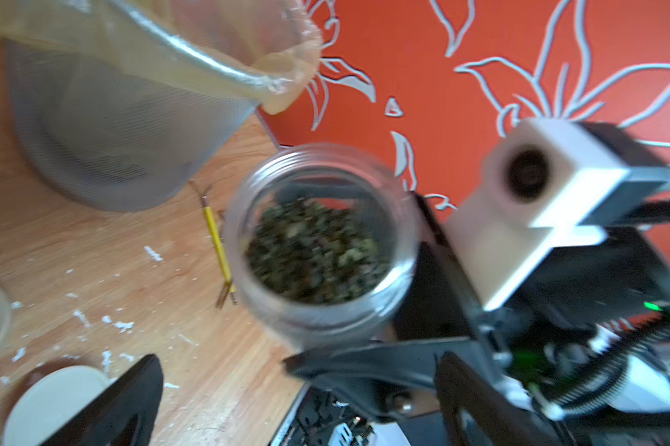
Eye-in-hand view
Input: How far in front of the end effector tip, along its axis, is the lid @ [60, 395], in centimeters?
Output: The lid @ [60, 395] is 10 cm ahead.
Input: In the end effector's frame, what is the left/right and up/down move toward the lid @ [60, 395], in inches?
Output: Move 9 in left and 7 in down.
